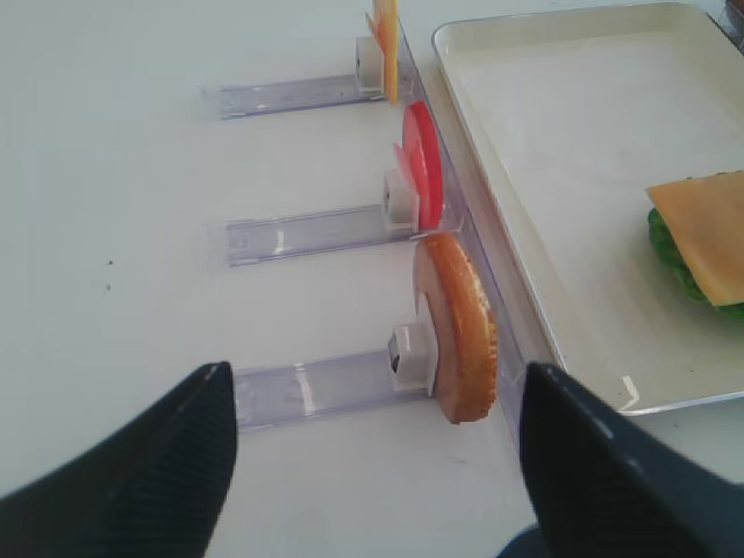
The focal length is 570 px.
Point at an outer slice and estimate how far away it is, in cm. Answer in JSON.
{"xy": [445, 278], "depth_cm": 26.2}
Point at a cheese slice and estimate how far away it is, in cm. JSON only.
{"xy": [701, 209], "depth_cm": 34.9}
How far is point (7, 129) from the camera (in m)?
0.455
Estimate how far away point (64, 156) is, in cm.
43.8
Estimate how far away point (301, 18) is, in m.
0.549
